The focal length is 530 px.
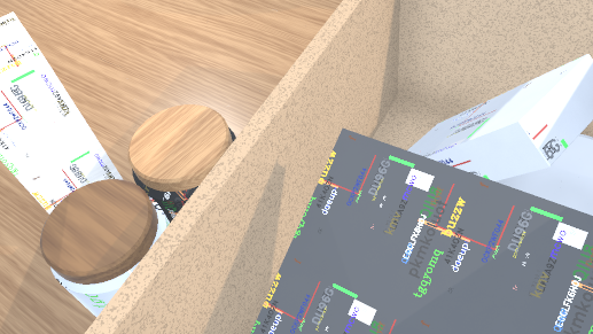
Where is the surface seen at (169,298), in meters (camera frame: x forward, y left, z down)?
(0.288, 0.070, 0.072)

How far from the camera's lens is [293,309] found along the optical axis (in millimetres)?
301

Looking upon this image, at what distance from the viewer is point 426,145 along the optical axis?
0.444m

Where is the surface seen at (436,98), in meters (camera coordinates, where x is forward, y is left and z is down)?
(0.534, -0.141, -0.069)

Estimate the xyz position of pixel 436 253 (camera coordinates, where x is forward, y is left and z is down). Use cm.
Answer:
(28.0, -7.4, 4.6)

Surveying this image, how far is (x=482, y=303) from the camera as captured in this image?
26.6cm

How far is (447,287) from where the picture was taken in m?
0.274

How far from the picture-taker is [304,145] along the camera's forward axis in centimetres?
38.4

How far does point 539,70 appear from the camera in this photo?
0.451 meters

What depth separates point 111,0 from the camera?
0.752 metres

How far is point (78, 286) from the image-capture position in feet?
1.084

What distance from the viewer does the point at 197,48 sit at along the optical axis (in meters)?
0.659
